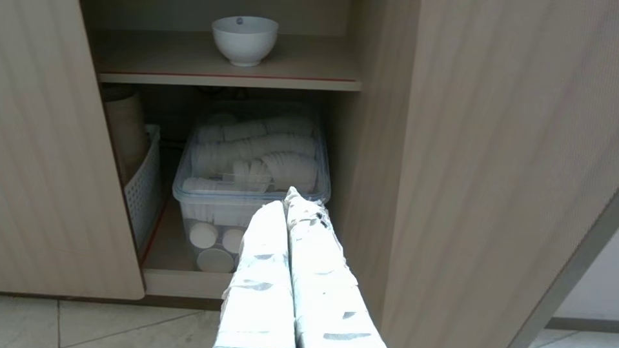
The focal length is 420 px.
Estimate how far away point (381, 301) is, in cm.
55.0
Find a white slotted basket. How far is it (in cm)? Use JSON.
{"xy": [142, 189], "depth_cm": 94.3}
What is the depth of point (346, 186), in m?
0.753
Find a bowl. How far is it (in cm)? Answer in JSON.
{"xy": [240, 37], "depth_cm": 69.1}
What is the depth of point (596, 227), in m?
0.235
